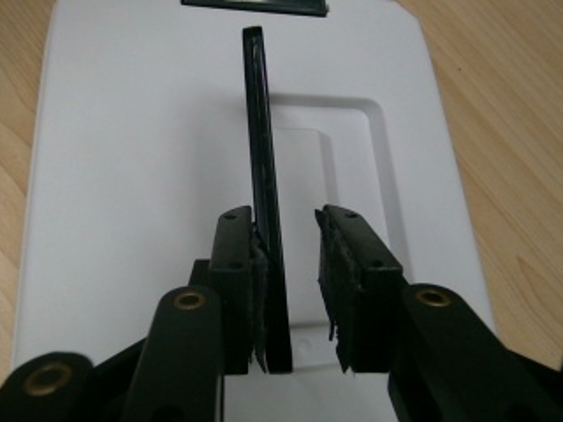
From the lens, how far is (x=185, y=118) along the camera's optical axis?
0.503 ft

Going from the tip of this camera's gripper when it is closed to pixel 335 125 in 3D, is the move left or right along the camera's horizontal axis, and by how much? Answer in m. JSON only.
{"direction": "right", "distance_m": 0.023}

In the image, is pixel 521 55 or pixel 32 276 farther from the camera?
pixel 521 55

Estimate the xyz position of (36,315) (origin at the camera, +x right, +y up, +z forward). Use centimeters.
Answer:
(-8.0, -3.4, 11.9)

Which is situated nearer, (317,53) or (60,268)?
(60,268)

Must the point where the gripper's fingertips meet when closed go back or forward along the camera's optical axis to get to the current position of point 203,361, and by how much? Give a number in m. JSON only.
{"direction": "back", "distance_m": 0.056}

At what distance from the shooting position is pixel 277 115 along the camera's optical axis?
0.558 ft

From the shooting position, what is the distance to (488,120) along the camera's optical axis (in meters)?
0.224

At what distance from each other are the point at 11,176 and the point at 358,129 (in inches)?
6.02

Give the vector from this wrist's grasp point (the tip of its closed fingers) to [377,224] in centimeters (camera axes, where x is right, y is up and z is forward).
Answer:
(4.0, 0.1, 5.4)

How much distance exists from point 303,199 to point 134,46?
0.316ft

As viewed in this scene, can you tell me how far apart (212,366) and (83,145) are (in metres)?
0.115

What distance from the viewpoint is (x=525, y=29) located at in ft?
0.836

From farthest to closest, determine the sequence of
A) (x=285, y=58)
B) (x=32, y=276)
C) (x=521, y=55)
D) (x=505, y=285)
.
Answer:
1. (x=521, y=55)
2. (x=505, y=285)
3. (x=285, y=58)
4. (x=32, y=276)

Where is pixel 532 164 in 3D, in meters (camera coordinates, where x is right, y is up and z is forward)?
(0.140, 0.026, 0.223)

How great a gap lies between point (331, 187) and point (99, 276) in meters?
0.098

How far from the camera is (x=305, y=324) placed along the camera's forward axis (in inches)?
5.60

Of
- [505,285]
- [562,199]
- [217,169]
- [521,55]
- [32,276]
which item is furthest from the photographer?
[521,55]

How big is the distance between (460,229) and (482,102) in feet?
0.330

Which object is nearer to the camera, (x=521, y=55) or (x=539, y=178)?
(x=539, y=178)

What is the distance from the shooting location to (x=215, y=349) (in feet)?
0.194

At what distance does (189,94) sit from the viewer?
0.157 meters

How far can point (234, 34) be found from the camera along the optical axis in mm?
172

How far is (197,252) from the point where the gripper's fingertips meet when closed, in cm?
3.6

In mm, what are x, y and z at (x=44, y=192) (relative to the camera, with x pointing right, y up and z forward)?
(-84, 7, 130)

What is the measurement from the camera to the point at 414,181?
17.0cm

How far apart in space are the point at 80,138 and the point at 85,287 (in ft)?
0.185
